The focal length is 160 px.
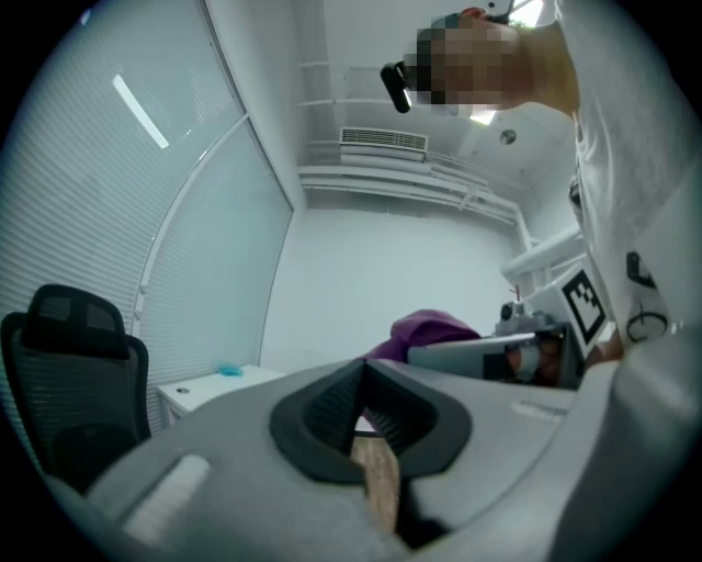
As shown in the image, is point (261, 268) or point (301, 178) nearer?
point (261, 268)

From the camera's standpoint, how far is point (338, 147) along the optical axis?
174.7cm

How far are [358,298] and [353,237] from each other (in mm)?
740

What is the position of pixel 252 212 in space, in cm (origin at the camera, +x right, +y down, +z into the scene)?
(-79.5, -52.0, 111.9)

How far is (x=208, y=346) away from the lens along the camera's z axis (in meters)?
0.793

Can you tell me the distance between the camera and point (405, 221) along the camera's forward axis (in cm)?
204.1

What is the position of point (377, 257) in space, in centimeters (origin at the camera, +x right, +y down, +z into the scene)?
(25.8, -24.3, 183.2)

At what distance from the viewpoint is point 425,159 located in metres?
1.627

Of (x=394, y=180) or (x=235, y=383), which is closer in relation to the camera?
(x=235, y=383)

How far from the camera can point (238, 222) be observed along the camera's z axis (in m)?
0.989

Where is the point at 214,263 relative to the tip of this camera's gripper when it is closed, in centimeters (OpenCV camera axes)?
(-87.1, -14.6, 72.5)

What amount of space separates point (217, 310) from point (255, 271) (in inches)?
18.18

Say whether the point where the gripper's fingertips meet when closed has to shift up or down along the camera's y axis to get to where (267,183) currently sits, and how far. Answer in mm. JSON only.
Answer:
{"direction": "up", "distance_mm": 880}

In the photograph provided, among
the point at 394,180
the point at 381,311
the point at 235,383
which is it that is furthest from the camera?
the point at 394,180

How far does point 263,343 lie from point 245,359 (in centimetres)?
29.5

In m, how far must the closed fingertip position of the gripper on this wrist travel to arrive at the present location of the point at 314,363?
1.532

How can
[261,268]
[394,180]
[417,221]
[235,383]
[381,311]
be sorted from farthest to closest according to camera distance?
[417,221], [394,180], [381,311], [261,268], [235,383]

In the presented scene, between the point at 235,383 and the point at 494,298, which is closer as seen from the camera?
the point at 235,383

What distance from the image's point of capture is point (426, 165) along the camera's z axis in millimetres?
1518

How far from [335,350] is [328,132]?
2.566 metres

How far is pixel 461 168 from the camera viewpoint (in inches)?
66.17

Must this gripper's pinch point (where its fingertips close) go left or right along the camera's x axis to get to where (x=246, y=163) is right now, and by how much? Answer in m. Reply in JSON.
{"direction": "left", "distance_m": 0.786}

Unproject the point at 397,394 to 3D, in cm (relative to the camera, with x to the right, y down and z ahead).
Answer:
(2.2, 6.1, 7.5)

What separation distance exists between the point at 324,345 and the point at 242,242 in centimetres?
111.7

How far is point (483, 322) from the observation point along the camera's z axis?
5.149ft

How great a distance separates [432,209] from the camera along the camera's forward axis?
7.058ft

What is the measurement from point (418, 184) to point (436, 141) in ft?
2.205
